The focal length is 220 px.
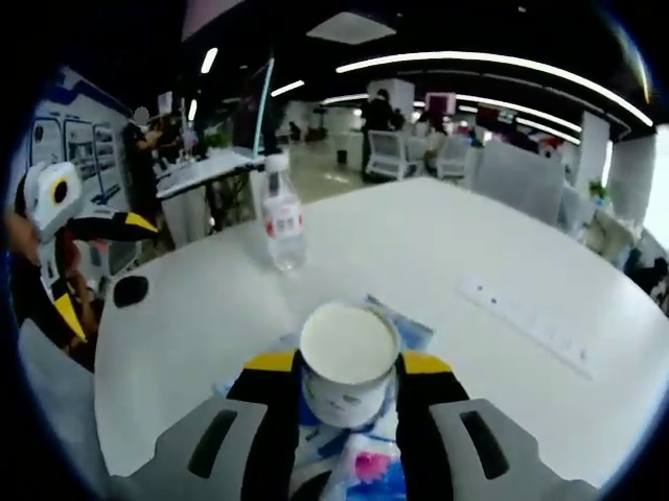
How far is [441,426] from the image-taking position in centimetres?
4.5

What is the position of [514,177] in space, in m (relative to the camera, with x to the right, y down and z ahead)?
(0.789, -0.354, 0.762)

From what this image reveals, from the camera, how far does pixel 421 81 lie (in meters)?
3.817

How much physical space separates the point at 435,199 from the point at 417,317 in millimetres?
490

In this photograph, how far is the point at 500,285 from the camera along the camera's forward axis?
0.306 m

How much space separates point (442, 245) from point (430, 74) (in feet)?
18.421

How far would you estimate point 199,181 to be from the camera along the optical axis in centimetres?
37.9

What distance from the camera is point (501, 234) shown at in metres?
0.458

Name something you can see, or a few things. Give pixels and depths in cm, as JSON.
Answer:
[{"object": "upturned white paper cup", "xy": [348, 360], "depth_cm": 9.9}]

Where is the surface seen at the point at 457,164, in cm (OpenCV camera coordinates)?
(140.0, -112.0, 235.1)

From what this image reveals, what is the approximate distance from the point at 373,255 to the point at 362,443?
0.985ft

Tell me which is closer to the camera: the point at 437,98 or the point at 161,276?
the point at 161,276

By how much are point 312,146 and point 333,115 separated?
90.9 cm

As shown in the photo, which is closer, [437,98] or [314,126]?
[437,98]

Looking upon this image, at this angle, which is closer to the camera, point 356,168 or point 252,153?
point 252,153

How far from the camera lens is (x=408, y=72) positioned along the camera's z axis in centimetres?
376.3

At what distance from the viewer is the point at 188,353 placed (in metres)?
0.204

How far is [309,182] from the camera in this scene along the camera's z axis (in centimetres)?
351.5
